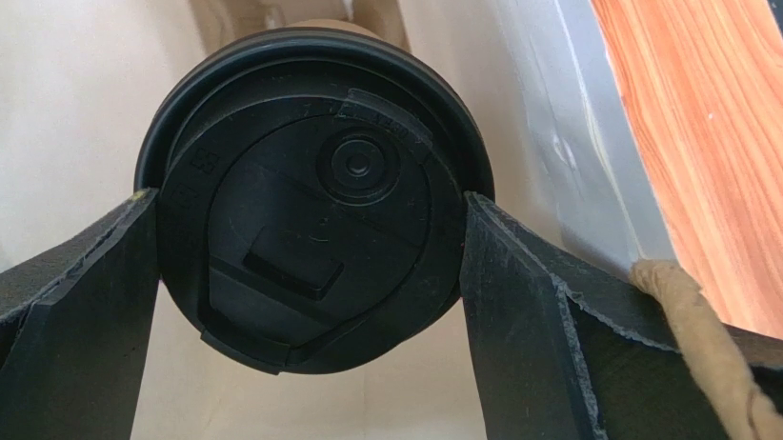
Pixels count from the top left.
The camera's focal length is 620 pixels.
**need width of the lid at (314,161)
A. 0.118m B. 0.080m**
B

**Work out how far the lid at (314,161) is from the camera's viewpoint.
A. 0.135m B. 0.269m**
A

